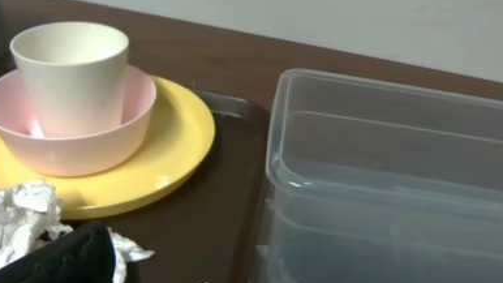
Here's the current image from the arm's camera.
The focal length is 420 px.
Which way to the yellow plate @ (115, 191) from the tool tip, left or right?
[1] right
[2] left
2
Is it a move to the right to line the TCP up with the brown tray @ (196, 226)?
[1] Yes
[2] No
2
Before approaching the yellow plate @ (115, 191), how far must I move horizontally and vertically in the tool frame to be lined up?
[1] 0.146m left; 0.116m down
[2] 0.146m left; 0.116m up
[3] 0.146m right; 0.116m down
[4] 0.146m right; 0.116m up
1
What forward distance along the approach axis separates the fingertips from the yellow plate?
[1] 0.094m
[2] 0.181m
2
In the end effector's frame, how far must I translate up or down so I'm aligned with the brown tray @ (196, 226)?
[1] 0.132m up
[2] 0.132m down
2
